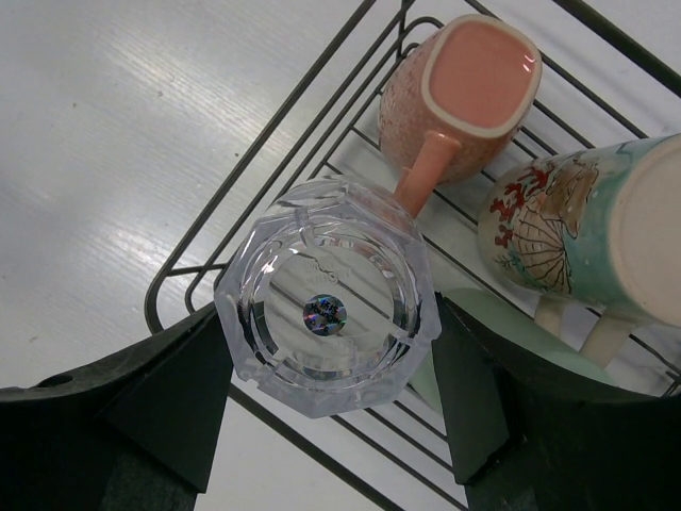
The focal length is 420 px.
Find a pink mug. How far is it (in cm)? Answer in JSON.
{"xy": [458, 98], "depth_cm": 18.4}
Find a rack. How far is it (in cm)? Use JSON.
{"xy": [338, 133], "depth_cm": 30.9}
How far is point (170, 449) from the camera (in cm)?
9.3
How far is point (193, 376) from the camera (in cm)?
10.5
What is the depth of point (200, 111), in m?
0.307
